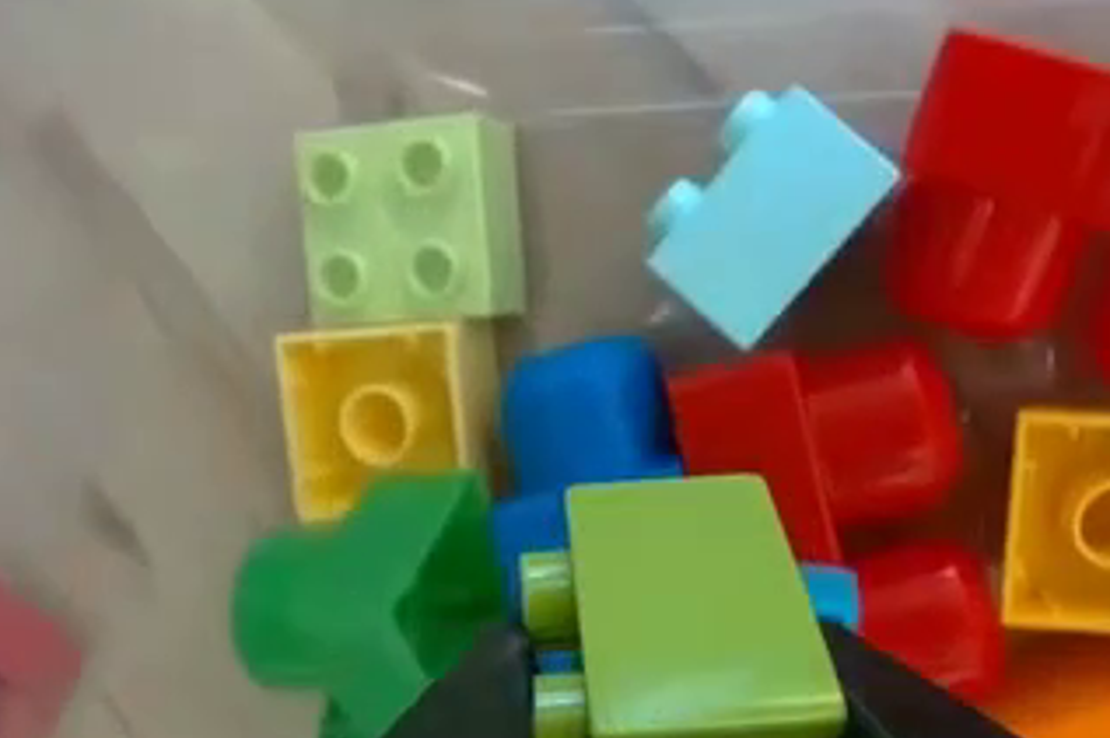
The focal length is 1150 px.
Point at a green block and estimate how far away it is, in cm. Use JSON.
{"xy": [400, 180], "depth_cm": 17.8}
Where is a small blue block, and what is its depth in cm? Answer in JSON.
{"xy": [751, 232], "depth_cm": 16.0}
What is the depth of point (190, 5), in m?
0.207
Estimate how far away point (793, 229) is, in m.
0.159
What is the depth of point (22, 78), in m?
0.218
